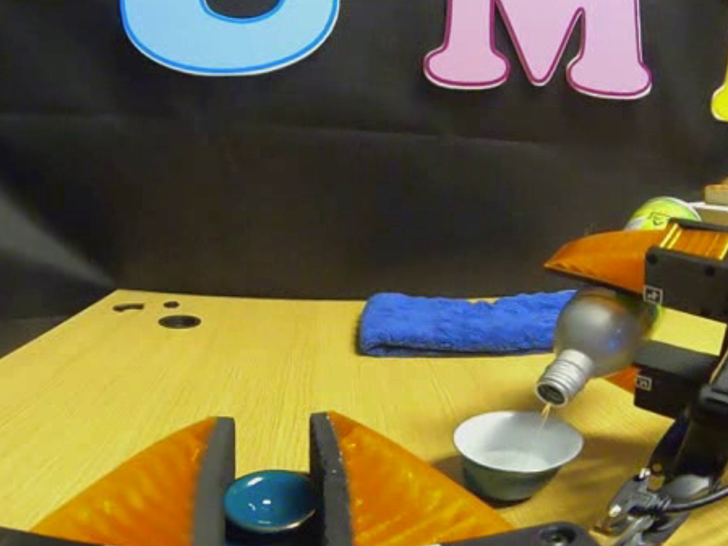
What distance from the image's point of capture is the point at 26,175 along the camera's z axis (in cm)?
60.3

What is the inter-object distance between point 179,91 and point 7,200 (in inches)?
12.55

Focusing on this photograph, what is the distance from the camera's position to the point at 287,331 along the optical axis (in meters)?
0.64

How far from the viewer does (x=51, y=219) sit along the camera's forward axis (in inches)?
25.28

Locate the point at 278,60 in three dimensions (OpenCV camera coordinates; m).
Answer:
(-0.102, -0.301, 0.593)

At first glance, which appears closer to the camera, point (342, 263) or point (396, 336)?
point (396, 336)

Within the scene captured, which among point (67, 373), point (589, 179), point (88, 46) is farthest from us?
point (589, 179)

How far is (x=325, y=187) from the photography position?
67.8 cm

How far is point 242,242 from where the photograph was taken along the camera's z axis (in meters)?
0.70

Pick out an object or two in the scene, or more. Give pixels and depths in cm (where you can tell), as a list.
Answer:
- folded blue towel (458, 323): 62.5 cm
- pale teacup (516, 452): 31.0 cm
- dark blue teacup lid (273, 501)
- light wooden table (46, 431): 30.9 cm

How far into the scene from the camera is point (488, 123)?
0.67 metres

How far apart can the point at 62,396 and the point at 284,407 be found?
0.613 feet

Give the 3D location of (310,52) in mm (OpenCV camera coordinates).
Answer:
(-61, -314, 597)

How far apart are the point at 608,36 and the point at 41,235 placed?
2.986 feet

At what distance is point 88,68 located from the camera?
0.56 m

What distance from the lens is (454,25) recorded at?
0.60 meters

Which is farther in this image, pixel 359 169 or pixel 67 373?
pixel 359 169

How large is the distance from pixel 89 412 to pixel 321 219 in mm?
431
